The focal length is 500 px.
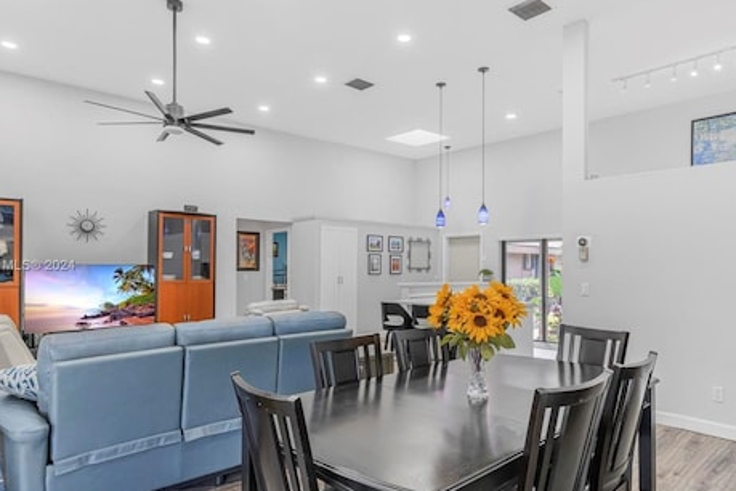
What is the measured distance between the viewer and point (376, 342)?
107 inches

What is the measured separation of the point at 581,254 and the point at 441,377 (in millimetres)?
2715

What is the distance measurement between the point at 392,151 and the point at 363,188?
94 centimetres

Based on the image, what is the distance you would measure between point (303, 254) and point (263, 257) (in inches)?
35.1

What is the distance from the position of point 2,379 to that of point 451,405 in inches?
94.0

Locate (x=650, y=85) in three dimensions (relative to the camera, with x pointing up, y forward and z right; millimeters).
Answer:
(1905, 5949, 3391)

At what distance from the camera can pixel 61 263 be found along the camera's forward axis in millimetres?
6231

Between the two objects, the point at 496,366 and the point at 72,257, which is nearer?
the point at 496,366

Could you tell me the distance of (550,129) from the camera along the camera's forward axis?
26.3ft

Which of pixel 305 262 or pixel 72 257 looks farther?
pixel 305 262

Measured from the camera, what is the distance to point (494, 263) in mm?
8817

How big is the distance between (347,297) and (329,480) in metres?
7.07

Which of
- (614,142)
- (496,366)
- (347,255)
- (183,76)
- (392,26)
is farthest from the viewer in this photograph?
(347,255)

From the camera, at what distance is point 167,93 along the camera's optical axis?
262 inches

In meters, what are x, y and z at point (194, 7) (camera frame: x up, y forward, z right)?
(2.04, 4.42, -1.48)

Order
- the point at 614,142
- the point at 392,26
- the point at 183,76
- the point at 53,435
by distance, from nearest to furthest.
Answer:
the point at 53,435 < the point at 392,26 < the point at 183,76 < the point at 614,142

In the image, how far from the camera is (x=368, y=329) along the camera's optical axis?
880 centimetres

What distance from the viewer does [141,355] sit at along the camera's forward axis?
2.60 meters

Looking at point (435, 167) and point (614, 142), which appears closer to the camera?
point (614, 142)

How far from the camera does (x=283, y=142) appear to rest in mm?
8507

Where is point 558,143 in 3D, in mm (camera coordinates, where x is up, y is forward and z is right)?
(1628, 7993, 3081)

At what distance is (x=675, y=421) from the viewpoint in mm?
4115

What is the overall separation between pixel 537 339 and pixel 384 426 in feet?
24.2
